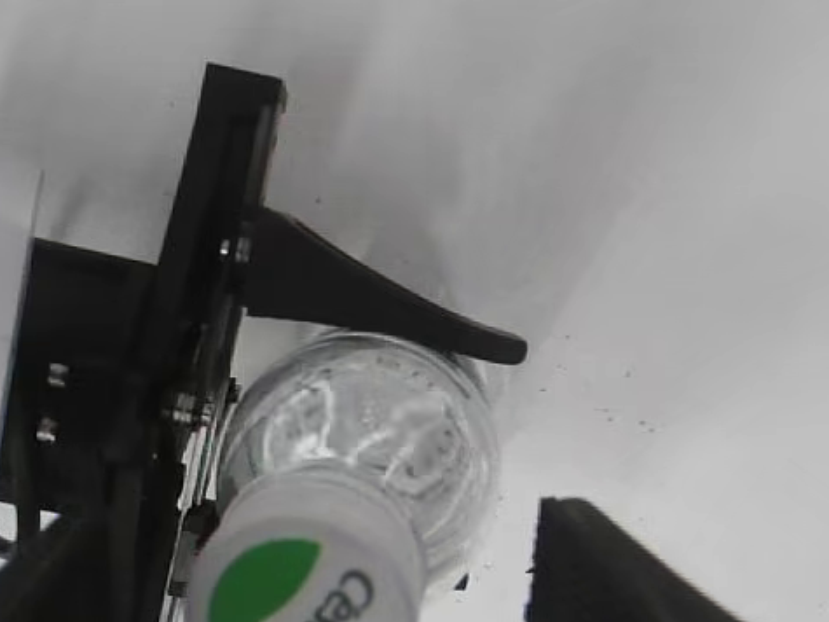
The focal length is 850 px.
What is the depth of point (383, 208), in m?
0.27
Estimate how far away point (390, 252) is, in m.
0.27
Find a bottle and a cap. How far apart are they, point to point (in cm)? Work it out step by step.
Bottle: pixel (383, 537), depth ~ 11.1 cm
Cap: pixel (304, 594), depth ~ 10.9 cm
Offset in the image plane ~ 1.2 cm
Depth offset = 11.1 - 10.9 = 0.2 cm
Straight-line distance = sqrt(offset in the image plane**2 + depth offset**2) = sqrt(1.2**2 + 0.2**2) = 1.2 cm
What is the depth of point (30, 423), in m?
0.18
